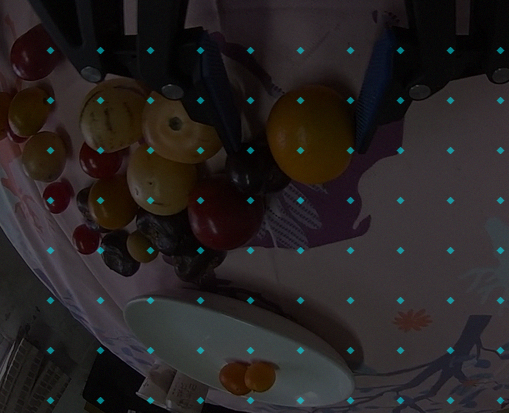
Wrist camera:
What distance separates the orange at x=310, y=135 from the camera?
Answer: The orange at x=310, y=135 sits about 10.1 cm away.
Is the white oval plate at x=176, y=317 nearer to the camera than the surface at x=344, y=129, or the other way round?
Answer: Closer: the surface at x=344, y=129
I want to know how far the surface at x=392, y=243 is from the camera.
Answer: 15.2 cm.
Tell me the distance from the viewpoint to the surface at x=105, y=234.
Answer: It's about 22.8 cm away.
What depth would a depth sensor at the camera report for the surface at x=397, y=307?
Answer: It's 18.3 cm away.
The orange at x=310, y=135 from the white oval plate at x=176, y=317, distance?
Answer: Roughly 26.1 cm in a straight line.
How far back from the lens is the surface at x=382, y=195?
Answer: That's 13.7 cm.
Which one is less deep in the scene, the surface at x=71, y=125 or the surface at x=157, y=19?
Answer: The surface at x=157, y=19 is nearer the lens.
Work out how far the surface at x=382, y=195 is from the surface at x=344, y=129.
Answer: Looks like 5.3 cm.
